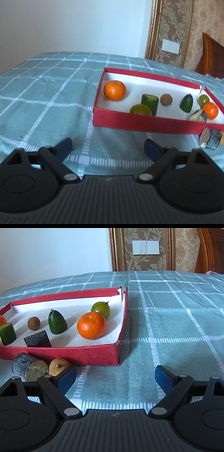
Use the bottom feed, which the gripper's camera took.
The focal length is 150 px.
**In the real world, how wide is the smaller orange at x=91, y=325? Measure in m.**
Around 0.045 meters

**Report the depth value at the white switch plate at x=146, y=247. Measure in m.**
Around 0.771 meters

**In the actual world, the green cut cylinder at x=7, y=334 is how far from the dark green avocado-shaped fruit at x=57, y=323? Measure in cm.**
Around 10.5 centimeters

